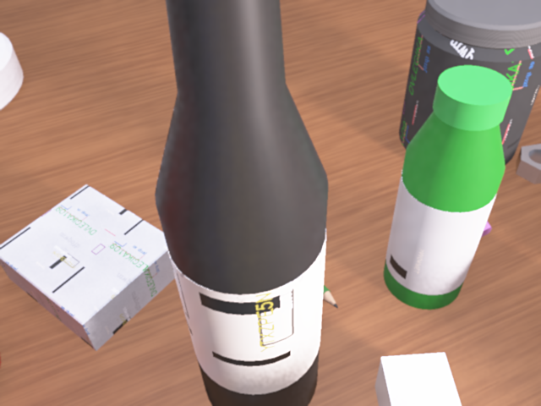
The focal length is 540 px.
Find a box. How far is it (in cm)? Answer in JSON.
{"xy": [89, 264], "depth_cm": 30.4}
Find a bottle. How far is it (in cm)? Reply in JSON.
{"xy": [447, 188], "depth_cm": 24.2}
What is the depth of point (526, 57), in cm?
31.5
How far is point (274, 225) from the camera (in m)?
0.164
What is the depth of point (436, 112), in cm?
23.4
